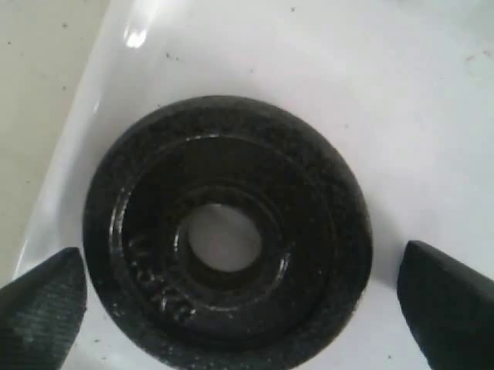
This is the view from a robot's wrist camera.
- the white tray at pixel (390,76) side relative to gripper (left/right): Right.
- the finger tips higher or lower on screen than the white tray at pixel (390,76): Lower.
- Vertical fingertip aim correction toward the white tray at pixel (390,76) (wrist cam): Up.
